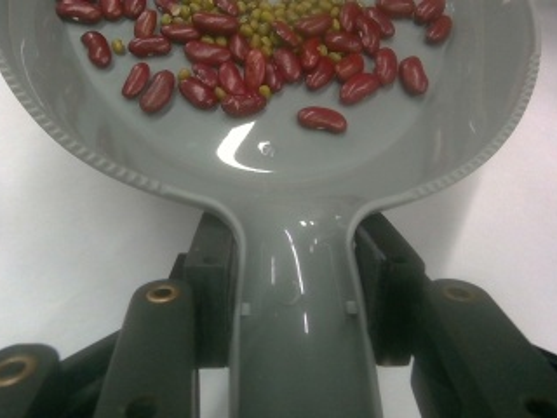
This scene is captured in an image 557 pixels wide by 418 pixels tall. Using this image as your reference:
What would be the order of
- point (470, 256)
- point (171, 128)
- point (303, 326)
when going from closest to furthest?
point (303, 326)
point (171, 128)
point (470, 256)

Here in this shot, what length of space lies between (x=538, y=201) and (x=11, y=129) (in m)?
0.250

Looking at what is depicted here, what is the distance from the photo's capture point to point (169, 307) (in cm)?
6.5

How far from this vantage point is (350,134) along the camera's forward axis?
6.05 inches

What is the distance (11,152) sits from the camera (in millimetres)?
157

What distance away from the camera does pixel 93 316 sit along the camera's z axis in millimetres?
128

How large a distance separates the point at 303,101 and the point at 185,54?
5.5 centimetres

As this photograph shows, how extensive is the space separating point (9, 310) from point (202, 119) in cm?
9.8

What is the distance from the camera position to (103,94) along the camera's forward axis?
0.141 m

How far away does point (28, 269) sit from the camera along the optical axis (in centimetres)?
13.3

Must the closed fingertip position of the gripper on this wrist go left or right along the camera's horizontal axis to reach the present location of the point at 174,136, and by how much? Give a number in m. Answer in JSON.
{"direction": "left", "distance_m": 0.040}

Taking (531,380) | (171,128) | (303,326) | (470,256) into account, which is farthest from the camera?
(470,256)

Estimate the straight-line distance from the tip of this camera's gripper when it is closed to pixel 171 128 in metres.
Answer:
0.062

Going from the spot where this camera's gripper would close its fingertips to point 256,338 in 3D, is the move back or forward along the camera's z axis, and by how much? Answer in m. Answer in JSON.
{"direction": "back", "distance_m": 0.037}

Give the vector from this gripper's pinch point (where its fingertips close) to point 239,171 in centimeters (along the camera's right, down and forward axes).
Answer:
(-1.5, -2.1, 1.7)

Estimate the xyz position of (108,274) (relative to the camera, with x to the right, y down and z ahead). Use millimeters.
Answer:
(-64, 24, 137)

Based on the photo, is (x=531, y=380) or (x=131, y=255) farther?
(x=131, y=255)

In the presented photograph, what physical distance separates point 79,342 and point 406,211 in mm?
141

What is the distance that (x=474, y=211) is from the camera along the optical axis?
0.179 m

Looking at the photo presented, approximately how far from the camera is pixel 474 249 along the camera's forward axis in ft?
0.551

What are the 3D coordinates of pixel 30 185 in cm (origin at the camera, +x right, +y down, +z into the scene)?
(-10.4, -1.0, 15.1)

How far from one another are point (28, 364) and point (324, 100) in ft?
0.460

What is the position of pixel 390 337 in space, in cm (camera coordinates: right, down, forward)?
(2.2, 2.5, 7.5)

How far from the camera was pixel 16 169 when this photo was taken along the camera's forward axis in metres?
0.153

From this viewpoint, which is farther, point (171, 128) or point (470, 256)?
point (470, 256)

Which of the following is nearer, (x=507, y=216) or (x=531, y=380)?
(x=531, y=380)

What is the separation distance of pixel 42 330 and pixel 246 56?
132 mm
